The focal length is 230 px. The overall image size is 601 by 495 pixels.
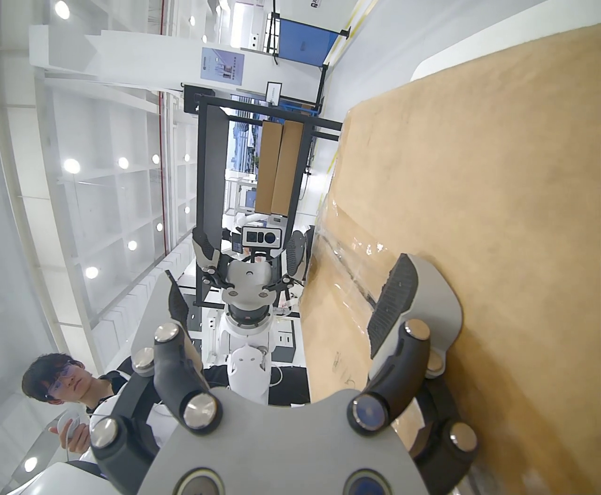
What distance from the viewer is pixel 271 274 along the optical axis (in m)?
0.292

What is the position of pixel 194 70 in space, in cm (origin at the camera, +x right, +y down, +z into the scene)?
(-155.1, -252.5, 321.3)

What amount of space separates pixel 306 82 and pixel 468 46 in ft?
12.234

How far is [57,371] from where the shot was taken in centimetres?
81.3

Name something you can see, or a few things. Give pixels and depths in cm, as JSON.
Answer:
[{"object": "black rack", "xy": [203, 163], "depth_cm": 72.7}]

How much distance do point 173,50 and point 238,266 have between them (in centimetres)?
434.3

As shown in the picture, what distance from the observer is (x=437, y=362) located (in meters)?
0.072

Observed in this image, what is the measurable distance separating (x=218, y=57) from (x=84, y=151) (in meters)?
2.542

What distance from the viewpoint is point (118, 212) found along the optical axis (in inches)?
165.40

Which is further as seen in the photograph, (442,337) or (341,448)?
(442,337)

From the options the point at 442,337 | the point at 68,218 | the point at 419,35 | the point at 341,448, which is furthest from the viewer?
the point at 68,218

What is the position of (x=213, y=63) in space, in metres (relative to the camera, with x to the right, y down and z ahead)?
(-1.249, -2.582, 3.171)

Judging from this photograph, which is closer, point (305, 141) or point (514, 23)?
point (514, 23)

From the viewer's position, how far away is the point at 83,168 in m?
3.385

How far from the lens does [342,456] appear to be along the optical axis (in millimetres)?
51

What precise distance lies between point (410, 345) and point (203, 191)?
31.52 inches

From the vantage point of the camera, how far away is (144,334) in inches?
3.16

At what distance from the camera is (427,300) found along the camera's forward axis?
0.076m
